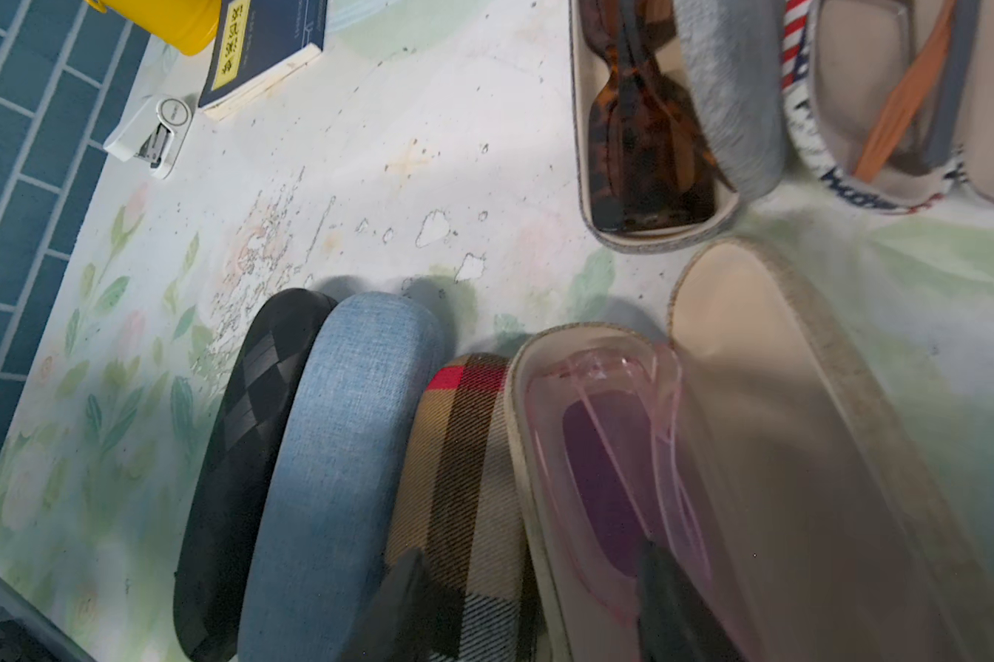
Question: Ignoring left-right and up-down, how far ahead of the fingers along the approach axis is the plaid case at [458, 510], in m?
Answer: I'd say 0.056 m.

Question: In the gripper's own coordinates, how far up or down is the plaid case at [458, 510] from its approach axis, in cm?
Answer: It's 5.1 cm down.

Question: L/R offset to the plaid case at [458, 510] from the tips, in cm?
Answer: Close to 2.5 cm to the left.

